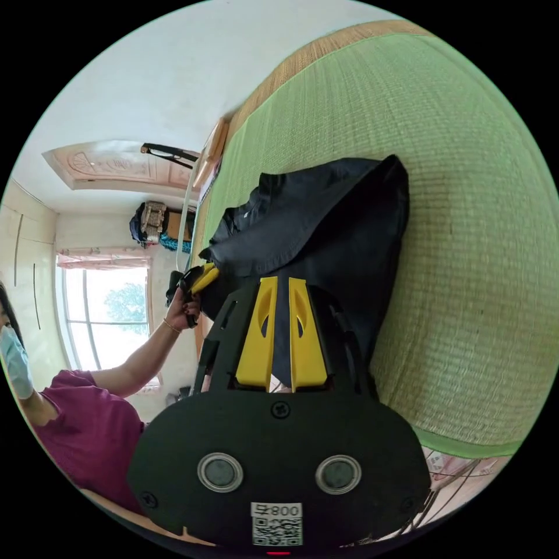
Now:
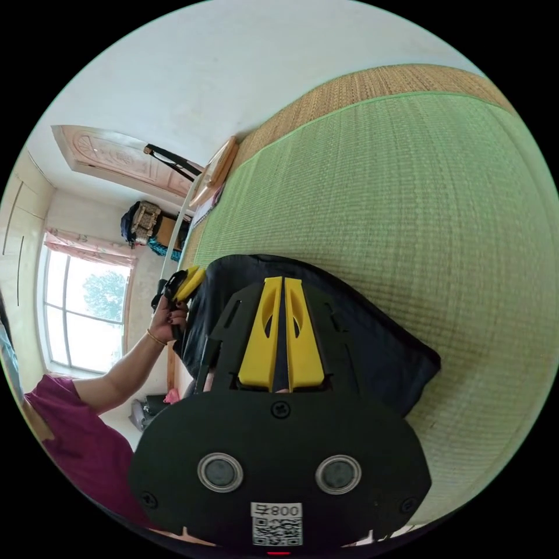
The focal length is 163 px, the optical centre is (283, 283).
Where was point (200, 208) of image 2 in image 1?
[203, 184]
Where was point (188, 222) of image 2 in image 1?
[193, 212]
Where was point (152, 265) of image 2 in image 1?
[167, 261]
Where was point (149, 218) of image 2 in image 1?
[157, 215]
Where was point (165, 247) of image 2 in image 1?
[176, 240]
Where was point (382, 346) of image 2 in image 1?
[355, 171]
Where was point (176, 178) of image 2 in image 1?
[175, 171]
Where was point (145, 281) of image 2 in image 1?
[163, 278]
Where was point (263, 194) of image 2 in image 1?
[255, 144]
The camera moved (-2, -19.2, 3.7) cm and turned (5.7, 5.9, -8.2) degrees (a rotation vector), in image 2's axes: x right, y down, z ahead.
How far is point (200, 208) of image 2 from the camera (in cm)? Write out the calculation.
Match in image 1: (203, 184)
Lens distortion: too large to triangulate
Depth by eye: about 96.0 cm
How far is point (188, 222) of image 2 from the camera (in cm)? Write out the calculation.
Match in image 1: (193, 212)
Lens distortion: too large to triangulate
Depth by eye: about 245.0 cm
